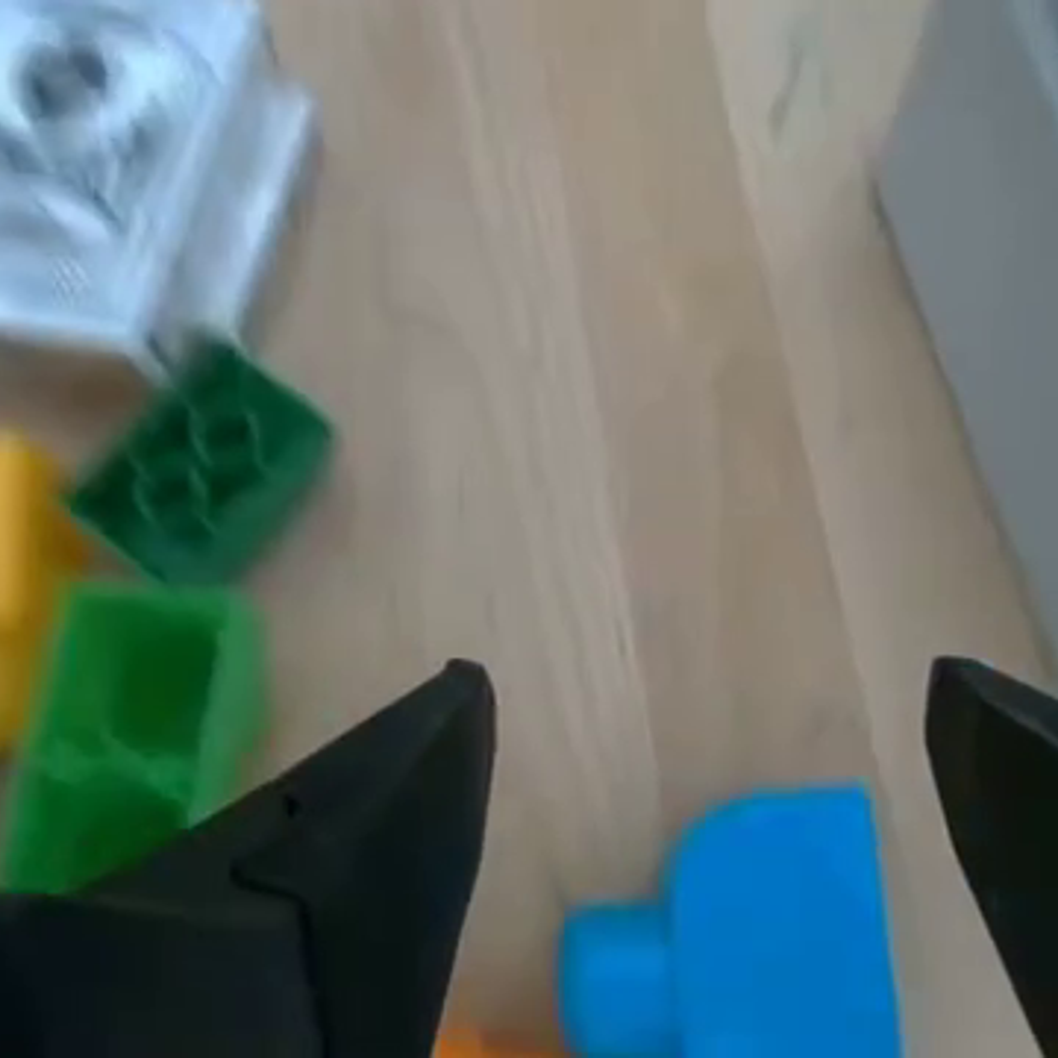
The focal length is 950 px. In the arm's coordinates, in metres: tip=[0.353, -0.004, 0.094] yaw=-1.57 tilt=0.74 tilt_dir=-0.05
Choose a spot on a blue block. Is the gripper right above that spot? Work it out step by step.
Blue block: pixel (739, 906)
Going straight down, the gripper lands at: (646, 794)
Offset right in the image ≈ 0.013 m
Offset up in the image ≈ -0.022 m
Image right, in the arm's axes = (cos(yaw), sin(yaw)) = (cos(-1.57), sin(-1.57)) = (0.001, -1.000)
Image up, in the arm's axes = (-sin(yaw), cos(yaw)) = (1.000, 0.001)
Move = offset right * image right + offset up * image up = 0.013 * (0.001, -1.000) + (-0.022) * (1.000, 0.001) = (-0.022, -0.013) m
New position = tip + move = (0.353, -0.004) + (-0.022, -0.013) = (0.331, -0.017) m
Length of the move = sqrt((-0.022)^2 + (-0.013)^2) = 0.026 m
Lined up (within 0.02 m)? 0.026 >= 0.02, so no
